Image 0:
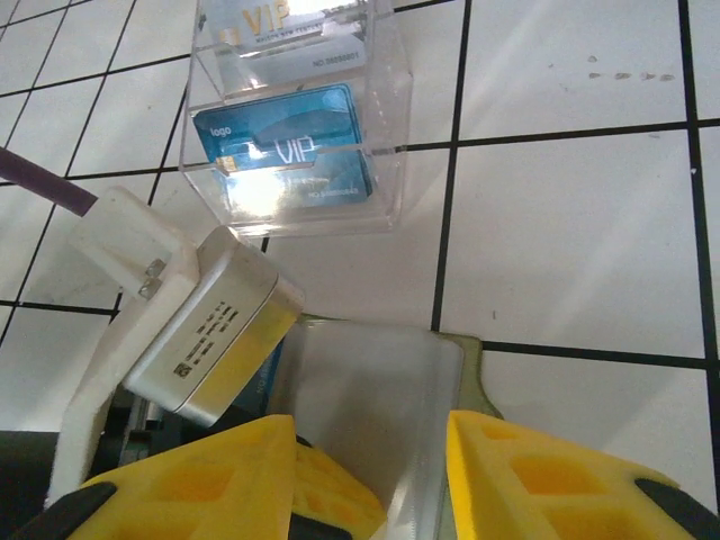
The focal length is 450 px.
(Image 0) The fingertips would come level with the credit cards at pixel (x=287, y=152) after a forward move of 15.0 centimetres.
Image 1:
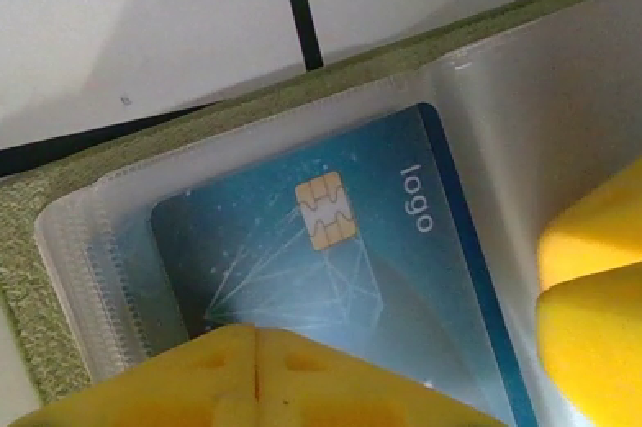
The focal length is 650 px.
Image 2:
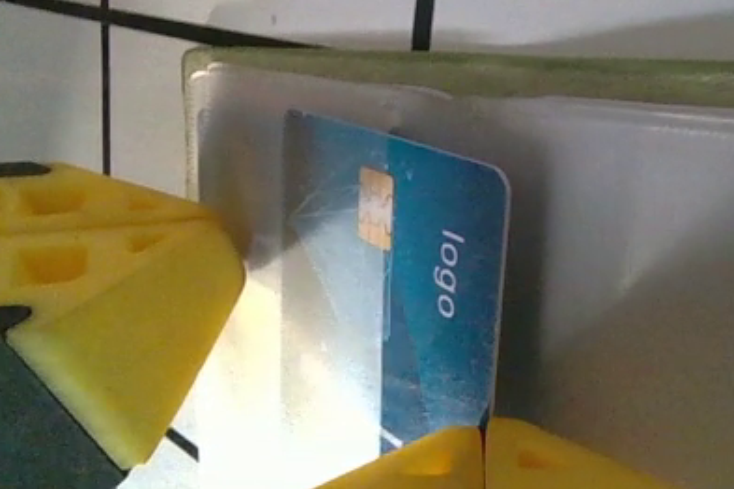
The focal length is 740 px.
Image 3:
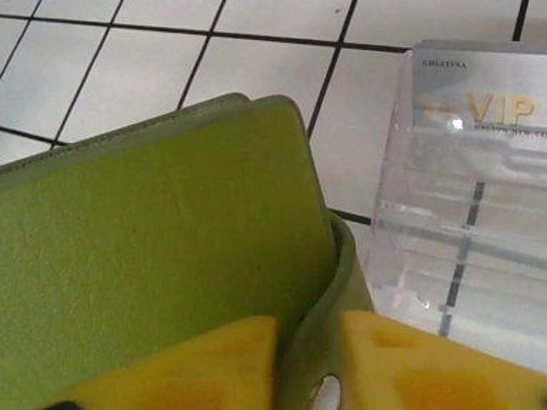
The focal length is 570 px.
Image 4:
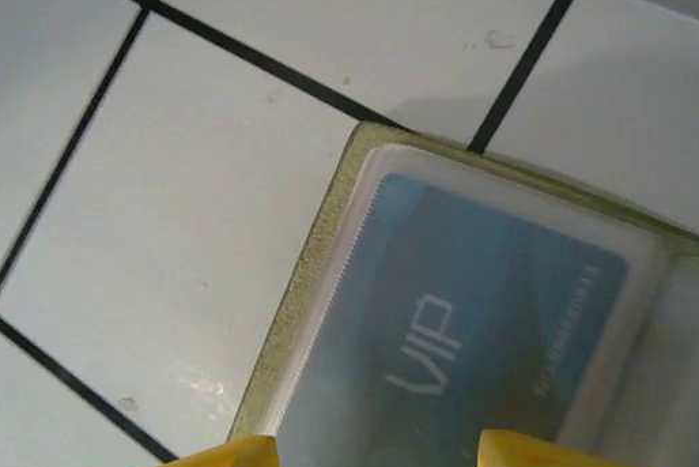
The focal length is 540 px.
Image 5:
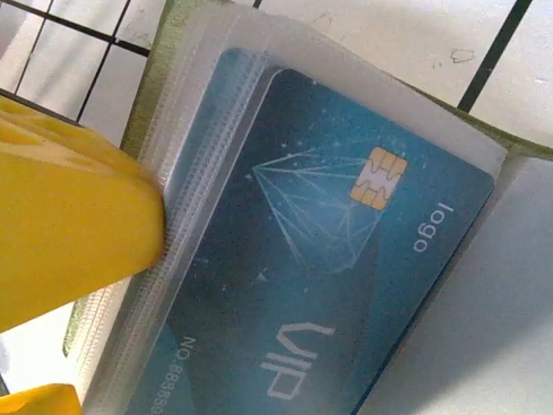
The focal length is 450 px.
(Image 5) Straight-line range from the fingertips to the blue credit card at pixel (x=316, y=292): 2.5 centimetres.
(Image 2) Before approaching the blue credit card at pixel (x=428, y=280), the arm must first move 0.7 centimetres left and 1.2 centimetres up.
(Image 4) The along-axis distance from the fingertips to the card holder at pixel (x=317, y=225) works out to 5.1 centimetres.
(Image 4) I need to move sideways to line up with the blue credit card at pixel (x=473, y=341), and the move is 2.0 centimetres right.
